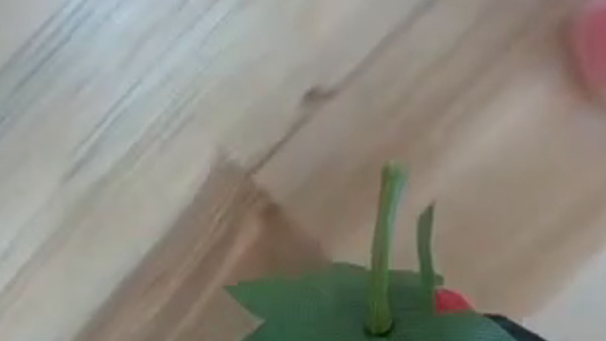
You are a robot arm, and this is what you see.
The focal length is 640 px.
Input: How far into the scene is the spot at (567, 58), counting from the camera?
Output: 15.8 cm.
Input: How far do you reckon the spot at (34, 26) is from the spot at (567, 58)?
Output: 12.5 cm.
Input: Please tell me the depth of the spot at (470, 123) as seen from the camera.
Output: 15.7 cm.
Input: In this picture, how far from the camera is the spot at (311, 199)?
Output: 15.5 cm.
